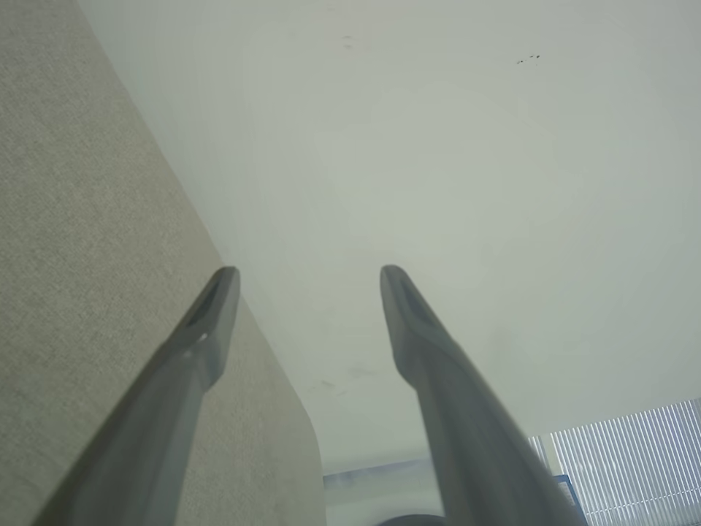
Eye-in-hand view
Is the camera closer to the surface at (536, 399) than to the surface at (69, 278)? Nope
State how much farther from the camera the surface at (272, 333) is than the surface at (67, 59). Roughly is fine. 56 cm
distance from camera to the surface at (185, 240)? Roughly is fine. 37 cm
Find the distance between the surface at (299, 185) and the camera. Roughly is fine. 61 cm
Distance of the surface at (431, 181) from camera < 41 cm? Nope
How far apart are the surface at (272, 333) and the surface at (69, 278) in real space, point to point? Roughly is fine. 63 cm
